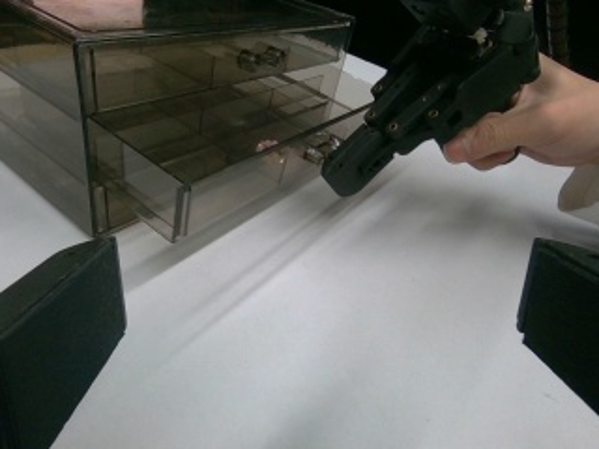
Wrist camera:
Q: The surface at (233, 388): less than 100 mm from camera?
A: No
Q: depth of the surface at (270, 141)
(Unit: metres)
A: 0.304
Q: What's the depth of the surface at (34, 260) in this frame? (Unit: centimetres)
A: 19.9
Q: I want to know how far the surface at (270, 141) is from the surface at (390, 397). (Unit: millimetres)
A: 194
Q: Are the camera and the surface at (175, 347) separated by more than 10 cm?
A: Yes
